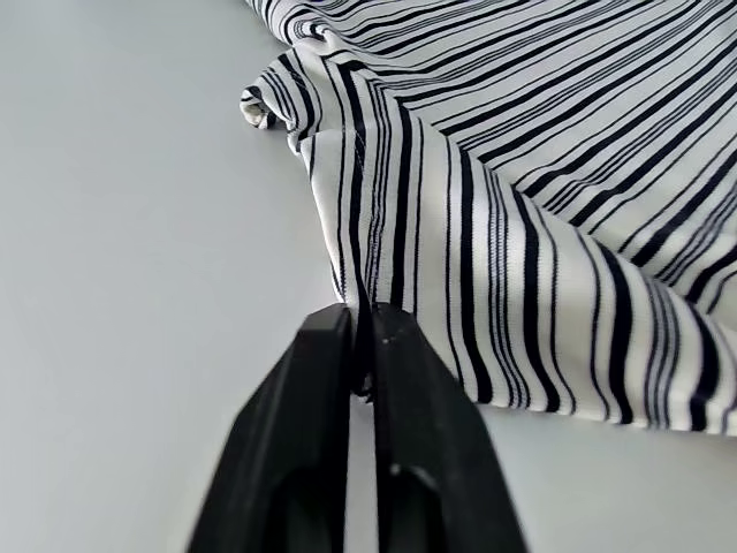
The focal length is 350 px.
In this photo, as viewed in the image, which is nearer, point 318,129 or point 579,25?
point 318,129

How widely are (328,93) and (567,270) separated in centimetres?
10.7

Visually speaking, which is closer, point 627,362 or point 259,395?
point 259,395

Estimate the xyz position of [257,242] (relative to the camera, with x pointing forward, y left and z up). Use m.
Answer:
(0.127, 0.042, 0.019)

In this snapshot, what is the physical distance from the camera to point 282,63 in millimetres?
138

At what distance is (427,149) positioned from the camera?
0.127m

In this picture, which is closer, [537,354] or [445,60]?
[537,354]

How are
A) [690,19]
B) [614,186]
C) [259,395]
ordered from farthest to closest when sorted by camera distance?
[690,19] > [614,186] > [259,395]

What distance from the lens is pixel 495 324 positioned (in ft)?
0.355

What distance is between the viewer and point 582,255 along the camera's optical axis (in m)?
0.108

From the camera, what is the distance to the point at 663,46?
184 millimetres

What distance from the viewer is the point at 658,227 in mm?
134

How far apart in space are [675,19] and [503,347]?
9.43 inches

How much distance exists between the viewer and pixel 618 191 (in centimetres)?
14.1

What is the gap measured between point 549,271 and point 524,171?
59 millimetres

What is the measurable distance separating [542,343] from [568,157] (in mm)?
91

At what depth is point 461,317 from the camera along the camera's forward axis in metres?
0.109

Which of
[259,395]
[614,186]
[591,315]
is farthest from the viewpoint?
[614,186]

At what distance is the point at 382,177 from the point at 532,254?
0.055 m

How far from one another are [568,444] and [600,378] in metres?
0.025

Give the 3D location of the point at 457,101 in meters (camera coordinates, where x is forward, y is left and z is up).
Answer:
(0.156, -0.038, 0.086)

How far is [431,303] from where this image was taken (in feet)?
0.355

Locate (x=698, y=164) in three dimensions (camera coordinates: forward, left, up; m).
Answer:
(0.150, -0.142, 0.057)
